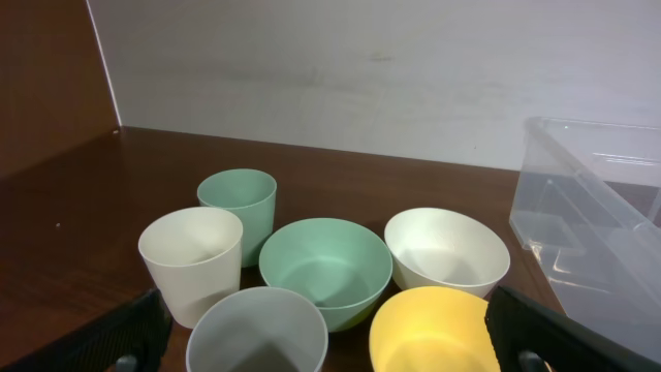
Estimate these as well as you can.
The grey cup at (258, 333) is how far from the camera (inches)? ~8.9 inches
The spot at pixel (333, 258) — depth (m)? ~0.366 meters
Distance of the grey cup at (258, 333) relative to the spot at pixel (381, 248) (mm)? ~141 millimeters
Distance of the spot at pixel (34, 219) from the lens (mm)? ~414 millimeters
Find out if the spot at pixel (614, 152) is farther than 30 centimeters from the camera yes
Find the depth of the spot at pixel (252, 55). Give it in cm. ~59.0 centimeters
